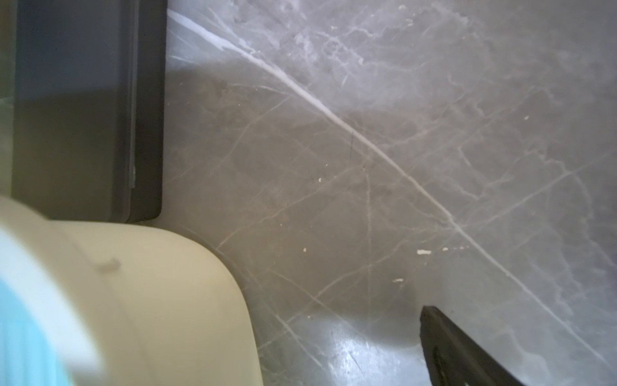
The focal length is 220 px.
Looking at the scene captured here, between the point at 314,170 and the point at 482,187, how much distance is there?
78 millimetres

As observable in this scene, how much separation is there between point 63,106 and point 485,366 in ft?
0.686

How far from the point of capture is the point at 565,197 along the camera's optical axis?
0.093 m

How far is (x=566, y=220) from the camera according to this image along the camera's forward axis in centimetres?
9.3

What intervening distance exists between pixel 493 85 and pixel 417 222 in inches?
2.63

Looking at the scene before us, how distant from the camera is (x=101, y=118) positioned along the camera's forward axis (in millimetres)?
109

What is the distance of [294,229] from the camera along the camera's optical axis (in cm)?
11.4

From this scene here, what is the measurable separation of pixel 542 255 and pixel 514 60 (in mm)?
81

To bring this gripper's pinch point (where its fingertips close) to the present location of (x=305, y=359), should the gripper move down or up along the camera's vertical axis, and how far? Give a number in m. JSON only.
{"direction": "down", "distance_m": 0.030}

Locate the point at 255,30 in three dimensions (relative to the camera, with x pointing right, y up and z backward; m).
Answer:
(-0.031, 0.084, -0.120)

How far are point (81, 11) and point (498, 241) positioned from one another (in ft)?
0.756

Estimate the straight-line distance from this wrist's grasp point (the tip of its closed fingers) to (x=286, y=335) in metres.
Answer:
0.030

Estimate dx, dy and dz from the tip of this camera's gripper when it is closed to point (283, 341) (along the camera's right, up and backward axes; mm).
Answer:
(-15, -22, -19)

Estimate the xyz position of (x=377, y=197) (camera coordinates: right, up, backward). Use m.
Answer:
(0.033, -0.002, -0.107)

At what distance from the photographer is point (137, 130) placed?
0.362ft

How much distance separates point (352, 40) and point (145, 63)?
0.358 feet

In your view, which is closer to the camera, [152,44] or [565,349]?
[565,349]

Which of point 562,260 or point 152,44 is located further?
point 152,44

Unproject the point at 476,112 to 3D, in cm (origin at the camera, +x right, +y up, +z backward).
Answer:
(7.6, 3.5, -9.9)

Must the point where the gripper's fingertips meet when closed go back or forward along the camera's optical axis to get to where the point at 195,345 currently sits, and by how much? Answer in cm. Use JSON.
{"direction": "back", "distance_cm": 3.6}

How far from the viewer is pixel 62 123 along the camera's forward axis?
11.4 cm

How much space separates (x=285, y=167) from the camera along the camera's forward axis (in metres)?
0.115

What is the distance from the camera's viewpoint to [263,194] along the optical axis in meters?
0.117

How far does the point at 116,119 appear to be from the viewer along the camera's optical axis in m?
0.108
